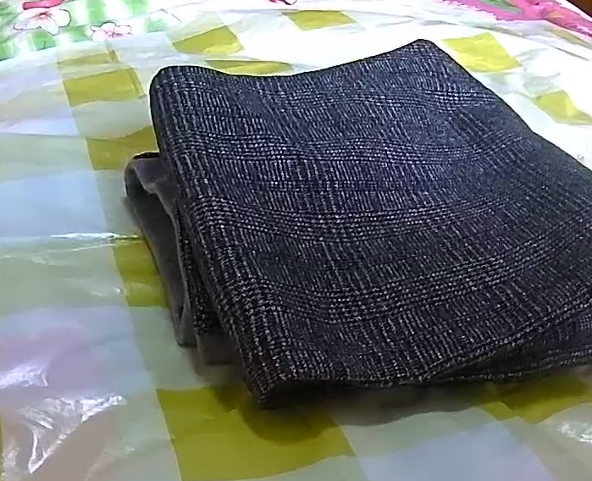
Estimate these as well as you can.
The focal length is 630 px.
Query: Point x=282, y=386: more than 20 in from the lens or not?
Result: Nope
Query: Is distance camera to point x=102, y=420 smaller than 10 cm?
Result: Nope
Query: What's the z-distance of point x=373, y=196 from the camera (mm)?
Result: About 277 mm
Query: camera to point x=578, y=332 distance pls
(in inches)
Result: About 9.4 in
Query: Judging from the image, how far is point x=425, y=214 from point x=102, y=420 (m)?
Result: About 0.162 m
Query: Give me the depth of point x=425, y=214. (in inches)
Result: About 10.9 in
